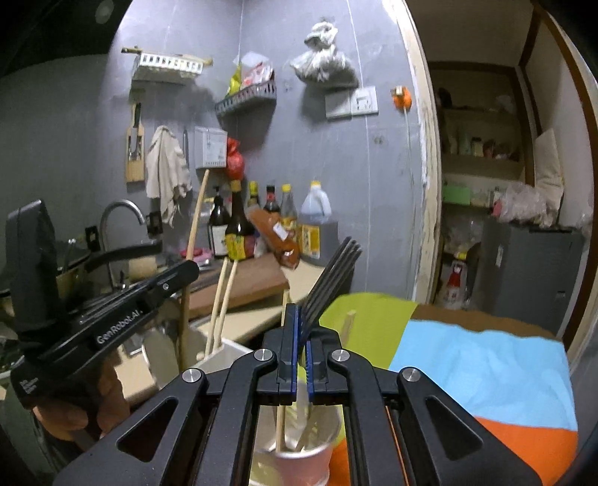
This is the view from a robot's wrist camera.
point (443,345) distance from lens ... 27 centimetres.
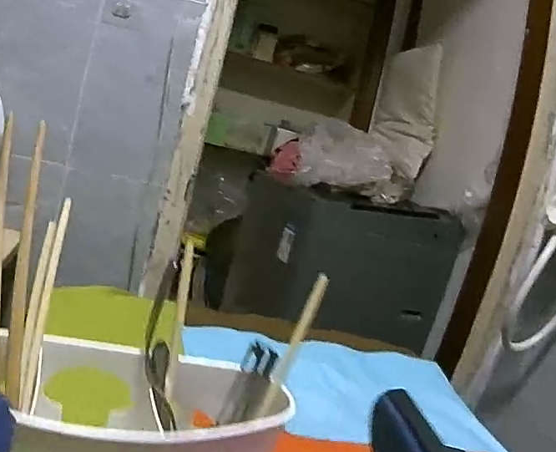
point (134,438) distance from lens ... 18 centimetres.
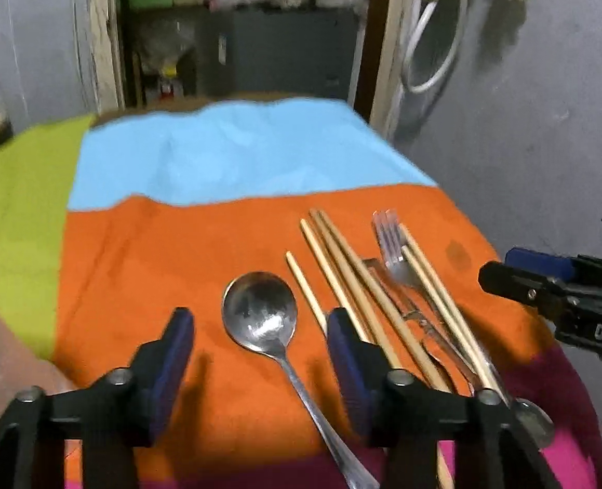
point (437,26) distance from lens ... 65 centimetres.
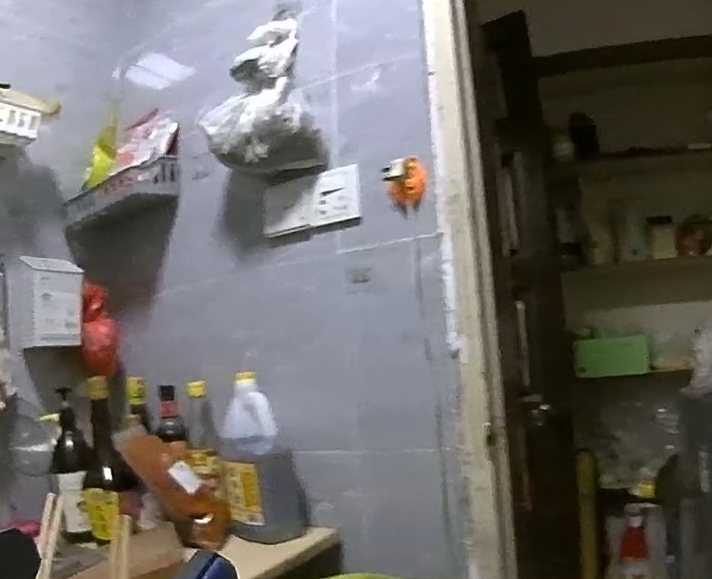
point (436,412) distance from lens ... 78 centimetres.
